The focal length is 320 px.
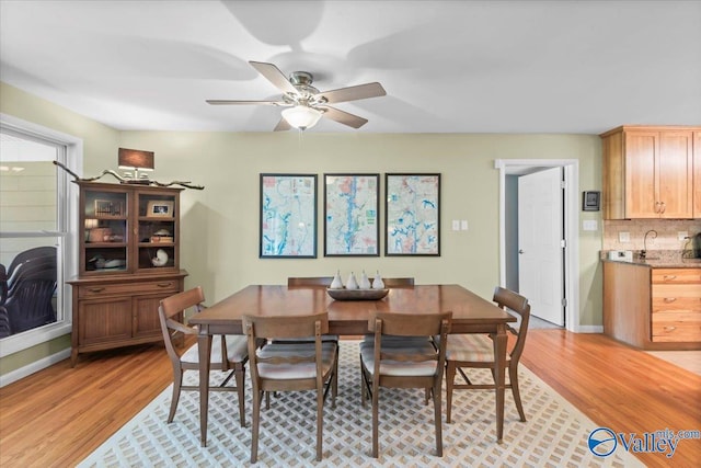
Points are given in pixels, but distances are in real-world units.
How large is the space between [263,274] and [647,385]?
3623 millimetres

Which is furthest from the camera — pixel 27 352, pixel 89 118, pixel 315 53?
pixel 89 118

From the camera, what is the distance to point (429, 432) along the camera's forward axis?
1930mm

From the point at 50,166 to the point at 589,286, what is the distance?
580 centimetres

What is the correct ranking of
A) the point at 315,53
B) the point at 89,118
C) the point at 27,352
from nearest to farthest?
the point at 315,53 → the point at 27,352 → the point at 89,118

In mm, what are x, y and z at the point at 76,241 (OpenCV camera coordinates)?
(-2694, 75, 3168)

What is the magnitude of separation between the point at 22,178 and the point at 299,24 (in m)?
2.78

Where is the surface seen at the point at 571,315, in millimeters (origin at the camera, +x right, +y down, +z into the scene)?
(2604, 956, 3807)

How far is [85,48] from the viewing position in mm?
2041

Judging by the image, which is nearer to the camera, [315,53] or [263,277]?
[315,53]

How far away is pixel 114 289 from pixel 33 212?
0.95m

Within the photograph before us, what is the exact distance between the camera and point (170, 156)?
371 cm

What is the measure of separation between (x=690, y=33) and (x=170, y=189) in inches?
161

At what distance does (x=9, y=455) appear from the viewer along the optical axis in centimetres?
177

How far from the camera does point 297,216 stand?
3727 millimetres

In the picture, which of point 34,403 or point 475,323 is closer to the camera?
point 475,323

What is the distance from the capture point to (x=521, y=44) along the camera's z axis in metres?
1.99

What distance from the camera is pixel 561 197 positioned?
12.8 ft

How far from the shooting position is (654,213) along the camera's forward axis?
347 centimetres

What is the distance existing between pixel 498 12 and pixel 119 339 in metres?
3.85

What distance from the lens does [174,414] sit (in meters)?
2.08

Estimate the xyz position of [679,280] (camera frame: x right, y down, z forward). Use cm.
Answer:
(322, 45, 316)

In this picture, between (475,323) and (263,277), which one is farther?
(263,277)
